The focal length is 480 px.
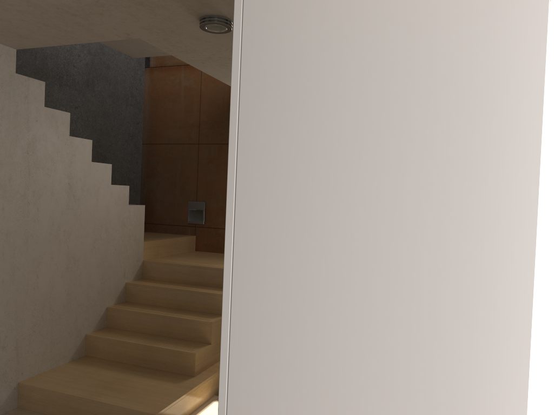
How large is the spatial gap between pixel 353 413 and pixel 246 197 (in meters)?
0.48

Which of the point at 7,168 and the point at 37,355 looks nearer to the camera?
the point at 7,168

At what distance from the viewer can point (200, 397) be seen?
353cm

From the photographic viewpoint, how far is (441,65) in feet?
2.90

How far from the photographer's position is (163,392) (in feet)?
10.9

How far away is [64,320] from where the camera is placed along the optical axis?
3.78 m

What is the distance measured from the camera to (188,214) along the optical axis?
564 cm

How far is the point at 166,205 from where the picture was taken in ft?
18.9

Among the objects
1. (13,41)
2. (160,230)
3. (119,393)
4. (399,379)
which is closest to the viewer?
(399,379)

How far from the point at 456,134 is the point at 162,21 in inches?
85.4

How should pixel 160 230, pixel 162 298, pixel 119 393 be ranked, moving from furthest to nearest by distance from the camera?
pixel 160 230 → pixel 162 298 → pixel 119 393

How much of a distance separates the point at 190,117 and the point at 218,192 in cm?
96

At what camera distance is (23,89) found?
10.9ft

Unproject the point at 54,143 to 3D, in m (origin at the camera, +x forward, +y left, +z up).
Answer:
(3.61, 1.67, 0.48)

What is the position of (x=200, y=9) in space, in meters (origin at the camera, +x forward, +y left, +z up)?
(2.42, 0.38, 1.00)

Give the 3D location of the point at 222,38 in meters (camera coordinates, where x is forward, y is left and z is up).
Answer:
(2.85, 0.33, 1.00)

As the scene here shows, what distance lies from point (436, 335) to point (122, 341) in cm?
346

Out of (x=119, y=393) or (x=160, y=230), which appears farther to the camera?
(x=160, y=230)

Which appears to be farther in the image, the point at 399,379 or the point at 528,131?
the point at 399,379

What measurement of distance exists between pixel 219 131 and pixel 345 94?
4.68 metres

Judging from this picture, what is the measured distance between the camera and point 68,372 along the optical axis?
11.9 ft

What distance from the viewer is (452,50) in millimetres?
877

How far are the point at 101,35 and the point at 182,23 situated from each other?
596mm
